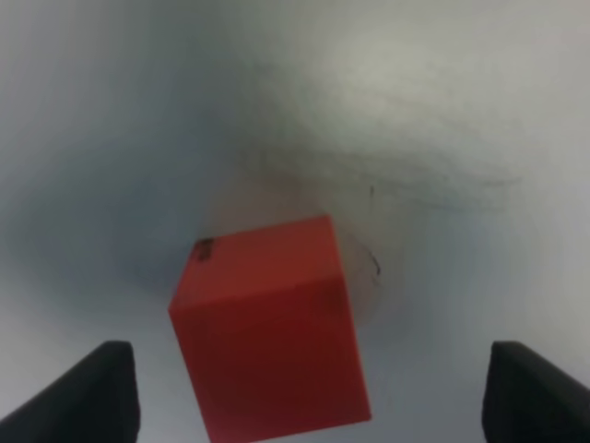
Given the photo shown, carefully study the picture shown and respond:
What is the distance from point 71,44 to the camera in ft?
0.453

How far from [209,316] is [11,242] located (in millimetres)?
77

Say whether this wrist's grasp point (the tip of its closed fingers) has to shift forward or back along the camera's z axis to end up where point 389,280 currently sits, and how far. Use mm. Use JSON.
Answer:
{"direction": "forward", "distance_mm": 36}

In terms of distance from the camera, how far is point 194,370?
0.115 meters

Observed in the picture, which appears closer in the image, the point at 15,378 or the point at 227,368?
the point at 227,368

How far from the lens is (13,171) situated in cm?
14.9

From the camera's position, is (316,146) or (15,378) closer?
(316,146)

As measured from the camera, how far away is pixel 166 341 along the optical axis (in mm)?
166

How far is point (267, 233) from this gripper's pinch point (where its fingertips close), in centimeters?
4.0

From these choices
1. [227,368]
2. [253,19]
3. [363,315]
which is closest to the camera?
[227,368]

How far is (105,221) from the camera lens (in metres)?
0.153

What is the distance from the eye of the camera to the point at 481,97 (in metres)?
0.143

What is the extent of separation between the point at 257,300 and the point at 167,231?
0.054m

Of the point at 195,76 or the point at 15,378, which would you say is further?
the point at 15,378

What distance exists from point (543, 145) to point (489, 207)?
0.82 inches

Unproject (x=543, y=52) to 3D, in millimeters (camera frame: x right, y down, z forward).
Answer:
(60, -43, 139)

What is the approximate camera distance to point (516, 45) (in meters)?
0.139

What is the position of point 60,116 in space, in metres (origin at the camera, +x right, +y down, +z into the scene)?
(-0.061, -0.028, 0.144)

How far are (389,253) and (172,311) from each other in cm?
6.8

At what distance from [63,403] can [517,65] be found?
12.5cm

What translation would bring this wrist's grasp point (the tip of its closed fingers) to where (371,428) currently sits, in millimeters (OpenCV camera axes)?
(19, 34, 53)

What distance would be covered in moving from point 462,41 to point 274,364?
89mm

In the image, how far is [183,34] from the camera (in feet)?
0.451

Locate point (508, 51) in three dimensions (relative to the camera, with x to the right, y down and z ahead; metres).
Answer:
(0.051, -0.043, 0.139)

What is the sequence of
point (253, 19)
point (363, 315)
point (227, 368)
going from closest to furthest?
point (227, 368) → point (253, 19) → point (363, 315)

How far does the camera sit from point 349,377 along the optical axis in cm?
11.6

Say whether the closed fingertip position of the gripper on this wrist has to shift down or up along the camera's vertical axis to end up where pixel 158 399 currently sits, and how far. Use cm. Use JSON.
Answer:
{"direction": "down", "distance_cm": 2.3}
